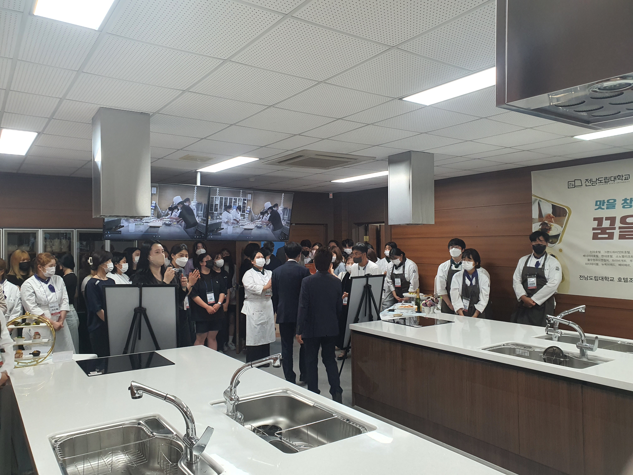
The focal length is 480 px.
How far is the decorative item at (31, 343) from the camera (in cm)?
347.5
